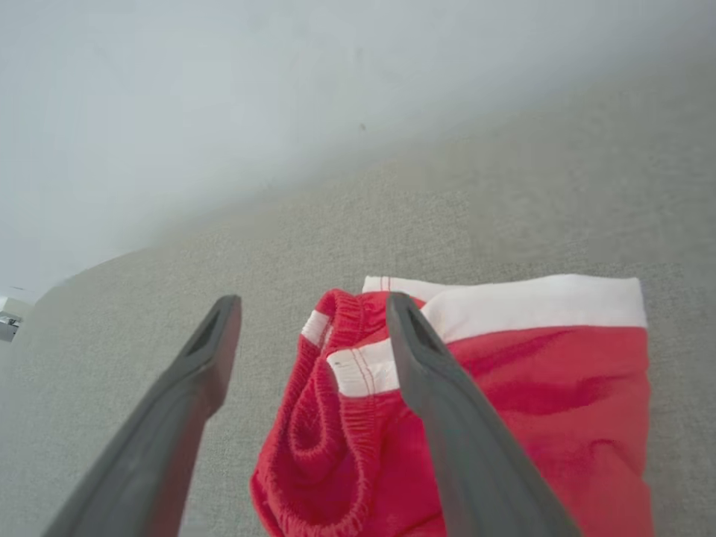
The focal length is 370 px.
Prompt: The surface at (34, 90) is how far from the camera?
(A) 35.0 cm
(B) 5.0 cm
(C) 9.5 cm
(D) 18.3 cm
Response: (A)

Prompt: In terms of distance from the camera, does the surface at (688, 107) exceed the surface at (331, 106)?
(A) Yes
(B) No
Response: (B)

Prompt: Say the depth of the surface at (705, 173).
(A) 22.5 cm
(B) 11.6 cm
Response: (A)

